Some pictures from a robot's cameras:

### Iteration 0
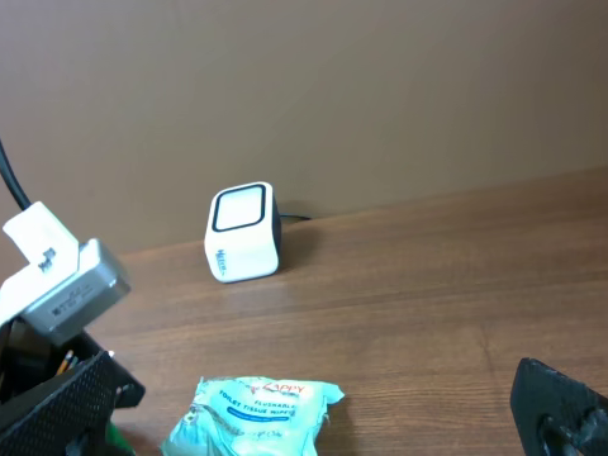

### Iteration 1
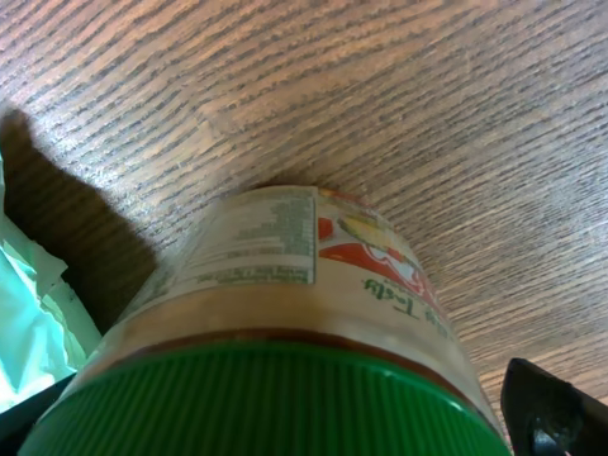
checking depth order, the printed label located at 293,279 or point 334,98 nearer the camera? Of the printed label located at 293,279 and point 334,98, nearest the camera position is the printed label located at 293,279.
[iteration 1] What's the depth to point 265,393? The distance between the lens and point 265,393 is 1.9 in.
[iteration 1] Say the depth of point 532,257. From the lens, point 532,257 is about 4.2 in away.
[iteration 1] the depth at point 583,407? As far as I can tell, point 583,407 is 2.7 in from the camera.
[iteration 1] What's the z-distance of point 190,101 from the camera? Seen from the camera, point 190,101 lies at a depth of 3.7 in.
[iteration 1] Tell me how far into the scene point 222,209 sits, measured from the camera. Point 222,209 sits 3.9 in from the camera.
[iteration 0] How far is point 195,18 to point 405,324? Going straight from point 195,18 to point 405,324 covers 18.0 in.
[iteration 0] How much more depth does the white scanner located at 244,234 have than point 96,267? Relative to the camera, the white scanner located at 244,234 is deeper than point 96,267 by 11.6 in.
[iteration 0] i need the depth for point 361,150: Point 361,150 is at a depth of 23.1 in.
